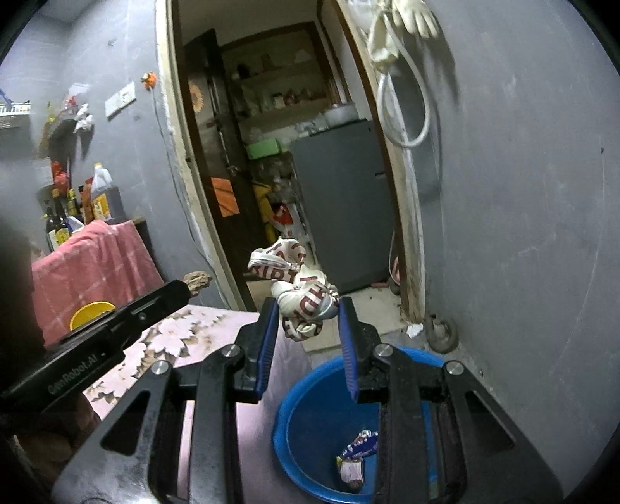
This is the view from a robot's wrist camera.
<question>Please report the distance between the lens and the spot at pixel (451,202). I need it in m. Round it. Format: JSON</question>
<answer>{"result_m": 0.65}</answer>
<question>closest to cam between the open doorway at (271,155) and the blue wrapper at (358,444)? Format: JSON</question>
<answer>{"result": "blue wrapper"}</answer>
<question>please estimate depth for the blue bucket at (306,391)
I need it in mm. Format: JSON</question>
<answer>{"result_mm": 327}</answer>
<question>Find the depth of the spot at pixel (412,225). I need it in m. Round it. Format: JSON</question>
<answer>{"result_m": 0.77}</answer>
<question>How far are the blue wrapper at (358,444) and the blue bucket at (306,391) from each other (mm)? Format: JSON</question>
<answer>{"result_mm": 228}</answer>
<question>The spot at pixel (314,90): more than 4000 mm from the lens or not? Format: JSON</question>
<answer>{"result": false}</answer>
